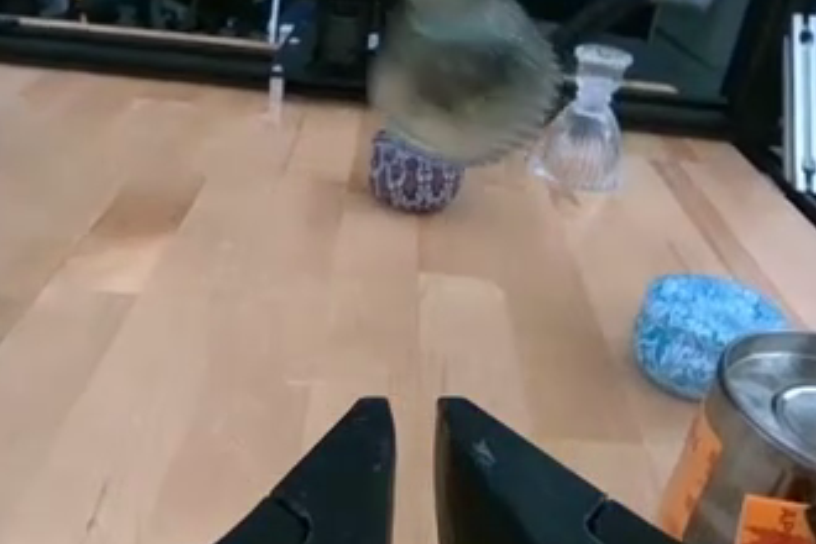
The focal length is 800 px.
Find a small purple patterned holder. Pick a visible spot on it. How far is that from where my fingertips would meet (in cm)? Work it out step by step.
Where the fingertips would meet: pixel (408, 433), depth ≈ 11.0 cm
Small purple patterned holder: pixel (416, 181), depth ≈ 51.0 cm
Ahead = object depth − fingertip depth = 51.0 − 11.0 = 40.0 cm
Right of the fingertips ≈ 4.3 cm
Down from the fingertips ≈ -9.0 cm
Straight-line distance = √(ahead² + right² + down²) = √(40.0² + 4.3² + (-9.0)²) = 41.2 cm
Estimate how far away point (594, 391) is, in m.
0.373
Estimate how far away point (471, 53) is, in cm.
23.7
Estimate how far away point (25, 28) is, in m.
0.793
